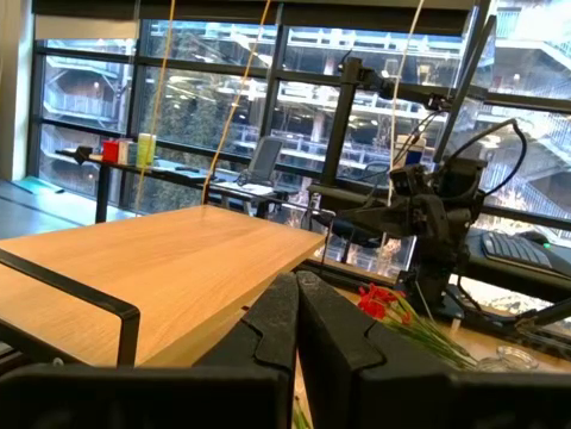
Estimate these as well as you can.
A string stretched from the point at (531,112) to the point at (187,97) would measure 2.8 m.
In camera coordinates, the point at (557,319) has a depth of 0.7 m.
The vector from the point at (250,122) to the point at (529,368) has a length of 3.0 m.
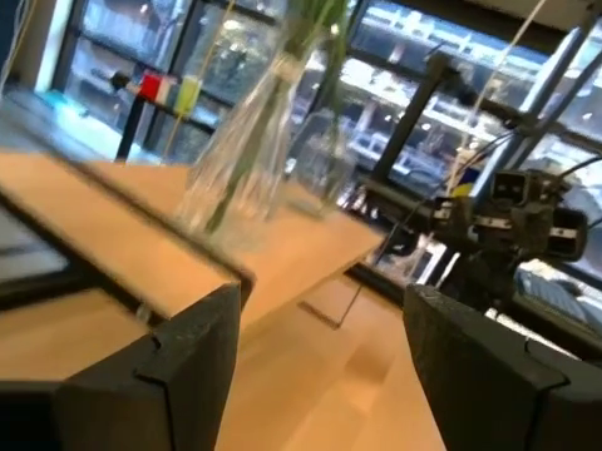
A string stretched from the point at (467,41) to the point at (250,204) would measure 3.3 m.
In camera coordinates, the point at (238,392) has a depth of 0.4 m.
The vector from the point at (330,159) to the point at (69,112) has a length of 3.8 m.
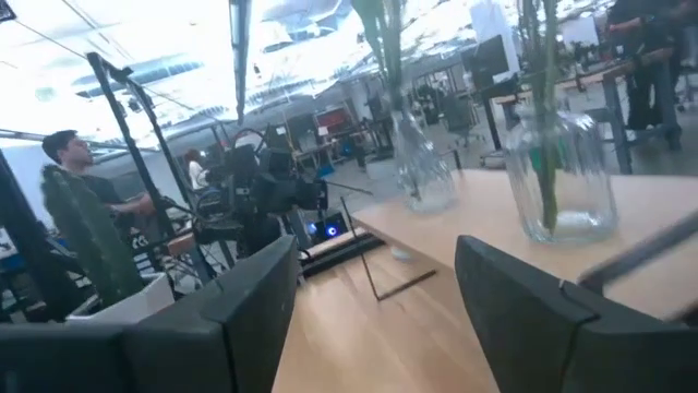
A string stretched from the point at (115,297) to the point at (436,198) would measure 0.5 m.
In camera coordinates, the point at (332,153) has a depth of 4.0 m.
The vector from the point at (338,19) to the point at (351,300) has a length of 3.8 m.
